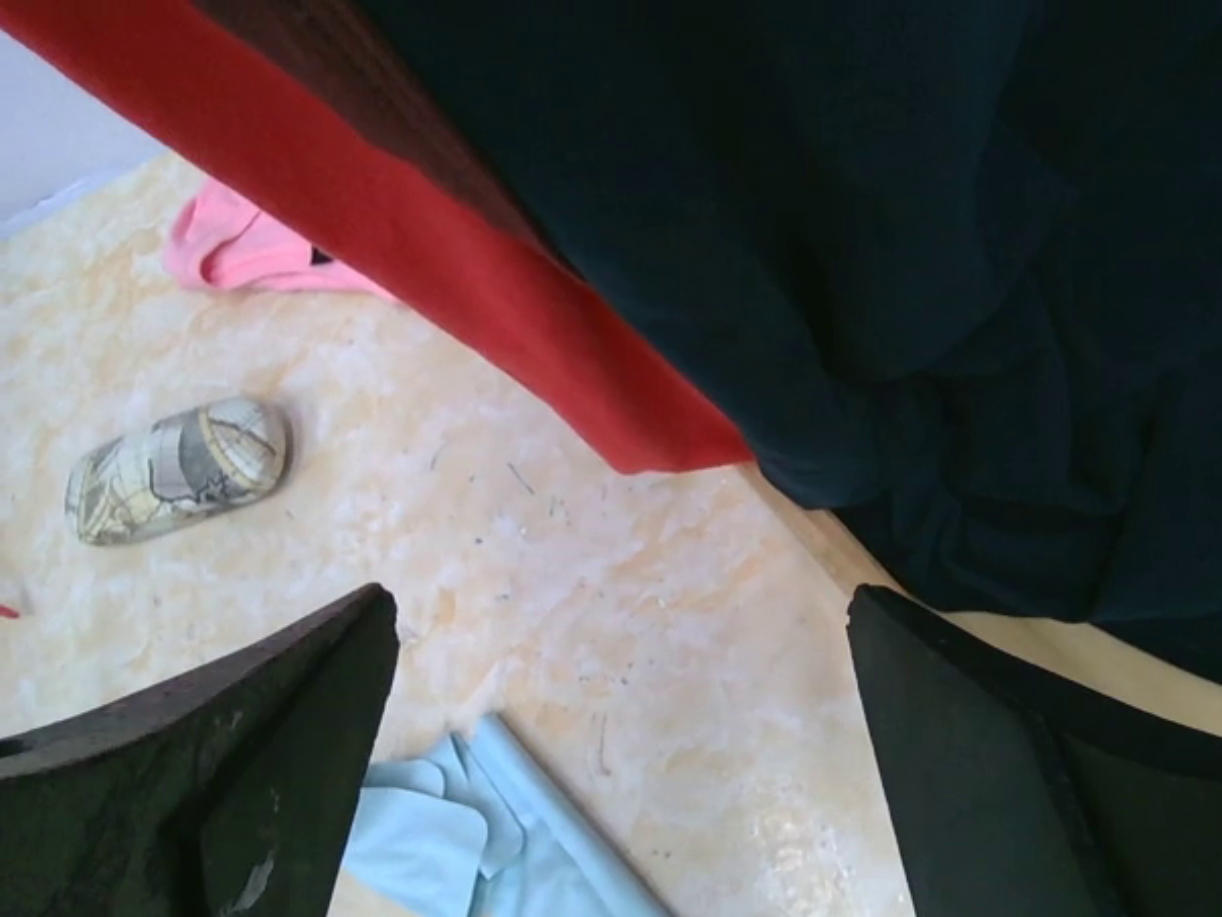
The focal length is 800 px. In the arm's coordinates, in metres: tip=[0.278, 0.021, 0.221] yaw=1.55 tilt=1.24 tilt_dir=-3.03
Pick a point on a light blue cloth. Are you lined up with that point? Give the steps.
Light blue cloth: at (537, 869)
Going straight down, the gripper lands at: (810, 699)
Error right in the image ≈ -0.124 m
Error up in the image ≈ -0.071 m
Image right, in the arm's axes = (cos(yaw), sin(yaw)) = (cos(1.55), sin(1.55)) = (0.021, 1.000)
Image up, in the arm's axes = (-sin(yaw), cos(yaw)) = (-1.000, 0.021)
Move = error right * image right + error up * image up = -0.124 * (0.021, 1.000) + (-0.071) * (-1.000, 0.021) = (0.068, -0.125) m
Goal = tip + move = (0.278, 0.021) + (0.068, -0.125) = (0.346, -0.104) m
Distance to move = sqrt(0.068^2 + (-0.125)^2) = 0.142 m
Lined up (within 0.02 m)? 0.142 >= 0.02, so no
